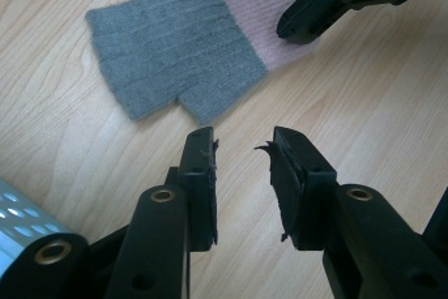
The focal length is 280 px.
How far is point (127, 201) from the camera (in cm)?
19.3
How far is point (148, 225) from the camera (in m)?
0.067
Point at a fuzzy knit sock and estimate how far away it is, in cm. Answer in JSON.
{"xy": [187, 50], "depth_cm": 21.3}
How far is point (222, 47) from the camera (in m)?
0.214
